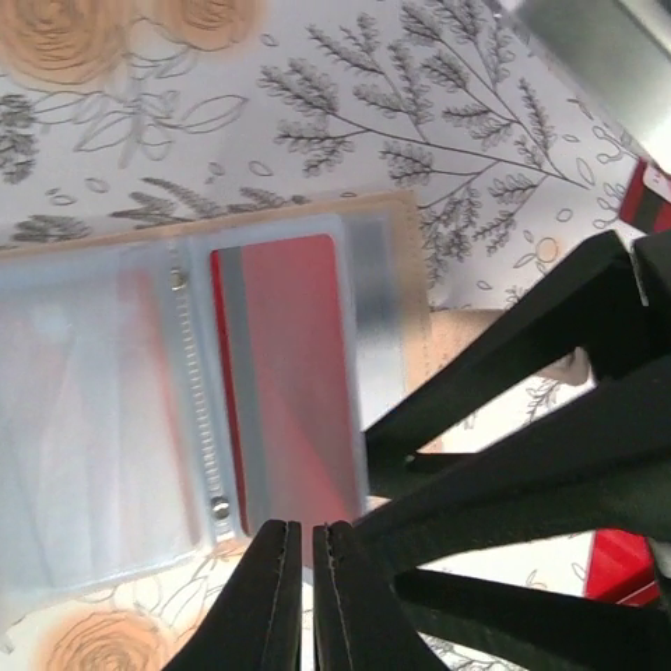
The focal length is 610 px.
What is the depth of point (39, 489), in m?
0.175
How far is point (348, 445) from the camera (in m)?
0.145
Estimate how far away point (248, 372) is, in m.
0.176
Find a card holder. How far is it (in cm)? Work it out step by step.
Pixel: (129, 376)
Edges: (131, 234), (187, 559)
Size in pixels = √((187 - 131)² + (559 - 234)²) = 330 px
True size ≈ 10.3 cm
Distance = focal length × true size / size in pixels = 610 × 10.3 / 330 = 19.0 cm
